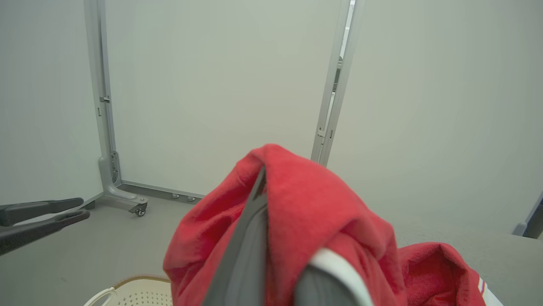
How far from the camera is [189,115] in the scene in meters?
0.92

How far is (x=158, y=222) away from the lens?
2.982 ft

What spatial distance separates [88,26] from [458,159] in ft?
5.04

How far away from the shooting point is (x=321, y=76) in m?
0.82

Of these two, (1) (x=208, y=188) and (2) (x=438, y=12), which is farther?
(1) (x=208, y=188)

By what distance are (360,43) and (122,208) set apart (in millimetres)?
1248

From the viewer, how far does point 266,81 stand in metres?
0.84

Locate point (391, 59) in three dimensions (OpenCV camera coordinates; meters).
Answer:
(0.453, -0.348, 0.768)

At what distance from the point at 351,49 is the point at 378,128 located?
12.81 inches

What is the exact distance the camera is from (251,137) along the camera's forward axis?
919 millimetres

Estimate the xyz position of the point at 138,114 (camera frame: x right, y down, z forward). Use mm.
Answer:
(-608, -170, 943)

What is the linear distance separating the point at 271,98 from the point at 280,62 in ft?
0.48

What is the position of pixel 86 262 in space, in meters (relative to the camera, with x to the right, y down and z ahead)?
(-0.635, 0.378, 0.682)

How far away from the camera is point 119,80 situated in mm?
904

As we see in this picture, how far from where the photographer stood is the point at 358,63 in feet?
2.58

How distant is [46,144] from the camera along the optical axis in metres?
0.67

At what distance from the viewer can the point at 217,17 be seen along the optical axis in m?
0.79

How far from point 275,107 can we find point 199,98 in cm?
33.4

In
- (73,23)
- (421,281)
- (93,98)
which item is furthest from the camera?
(93,98)

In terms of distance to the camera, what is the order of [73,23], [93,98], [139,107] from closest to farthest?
[73,23]
[93,98]
[139,107]

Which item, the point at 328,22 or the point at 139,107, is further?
the point at 139,107

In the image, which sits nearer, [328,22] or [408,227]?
[328,22]

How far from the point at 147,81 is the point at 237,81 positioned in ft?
1.31
